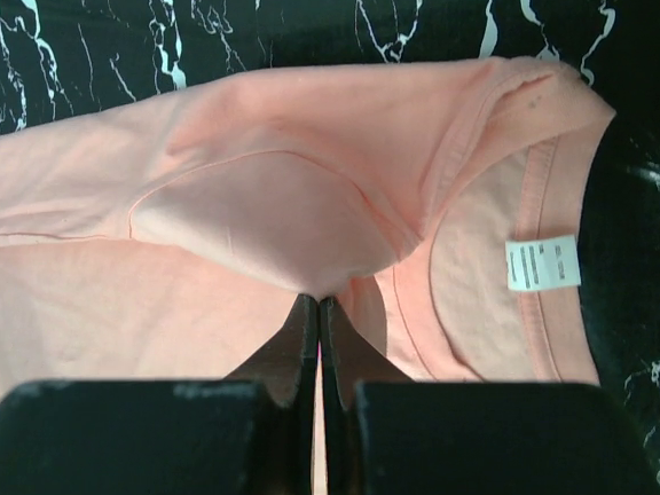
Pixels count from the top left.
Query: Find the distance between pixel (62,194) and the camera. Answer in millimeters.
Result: 327 mm
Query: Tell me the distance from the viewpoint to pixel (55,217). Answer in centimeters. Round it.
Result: 34 cm
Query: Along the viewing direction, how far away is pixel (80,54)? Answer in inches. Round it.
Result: 13 in
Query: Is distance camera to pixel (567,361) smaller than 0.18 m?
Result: No
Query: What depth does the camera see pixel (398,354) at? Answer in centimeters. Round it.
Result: 28 cm
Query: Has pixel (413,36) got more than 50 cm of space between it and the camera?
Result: No
